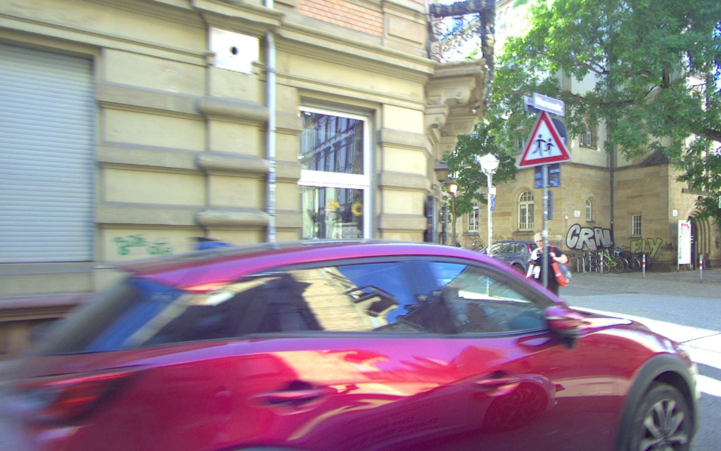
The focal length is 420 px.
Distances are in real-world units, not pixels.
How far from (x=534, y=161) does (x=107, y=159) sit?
541cm

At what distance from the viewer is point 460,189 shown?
77.0ft

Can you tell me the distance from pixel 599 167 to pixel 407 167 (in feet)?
63.1

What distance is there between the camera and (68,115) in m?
5.04

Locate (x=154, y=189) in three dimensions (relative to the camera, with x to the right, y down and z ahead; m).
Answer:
(-2.47, -0.41, 5.19)

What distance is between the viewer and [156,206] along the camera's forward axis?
515 centimetres

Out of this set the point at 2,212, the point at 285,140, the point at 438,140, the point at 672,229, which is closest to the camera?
the point at 2,212

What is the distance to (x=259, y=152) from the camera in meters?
5.88

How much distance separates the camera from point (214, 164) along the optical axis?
210 inches

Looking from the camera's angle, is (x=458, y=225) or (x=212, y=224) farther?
(x=458, y=225)

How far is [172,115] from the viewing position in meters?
5.30

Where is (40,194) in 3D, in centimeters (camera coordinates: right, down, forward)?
(-359, -33, 491)

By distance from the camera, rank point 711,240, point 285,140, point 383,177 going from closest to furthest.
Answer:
point 285,140, point 383,177, point 711,240

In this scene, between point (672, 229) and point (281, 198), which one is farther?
point (672, 229)

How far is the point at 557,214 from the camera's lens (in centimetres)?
2051

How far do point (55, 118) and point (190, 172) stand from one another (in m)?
1.51

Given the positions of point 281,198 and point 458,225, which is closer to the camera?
point 281,198

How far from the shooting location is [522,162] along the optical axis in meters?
6.04

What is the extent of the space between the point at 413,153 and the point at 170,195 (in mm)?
3757

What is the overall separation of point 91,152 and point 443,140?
22.4 feet

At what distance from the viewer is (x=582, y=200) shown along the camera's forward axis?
70.2 feet

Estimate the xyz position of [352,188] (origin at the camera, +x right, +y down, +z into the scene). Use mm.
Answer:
(-125, -601, 7272)

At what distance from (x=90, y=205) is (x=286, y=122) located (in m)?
2.58
